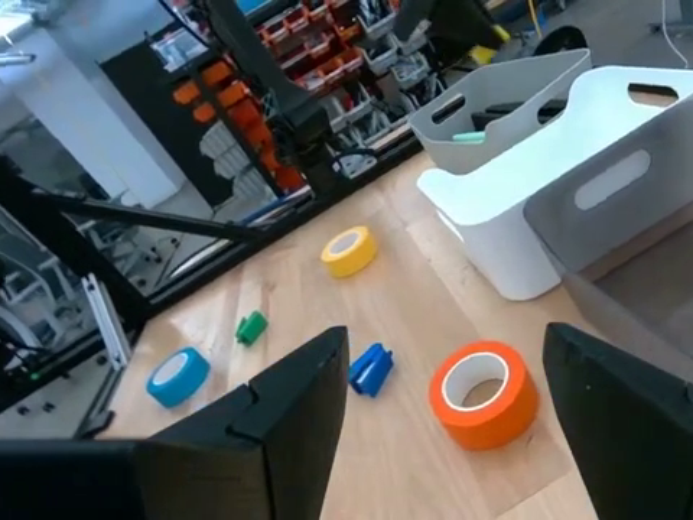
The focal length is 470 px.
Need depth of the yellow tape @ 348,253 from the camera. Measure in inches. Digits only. 20.0
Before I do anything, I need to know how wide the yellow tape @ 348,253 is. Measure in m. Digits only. 0.061
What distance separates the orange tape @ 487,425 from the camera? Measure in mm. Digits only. 255
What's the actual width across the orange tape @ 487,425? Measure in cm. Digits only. 5.7
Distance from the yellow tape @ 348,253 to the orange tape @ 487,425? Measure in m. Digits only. 0.291
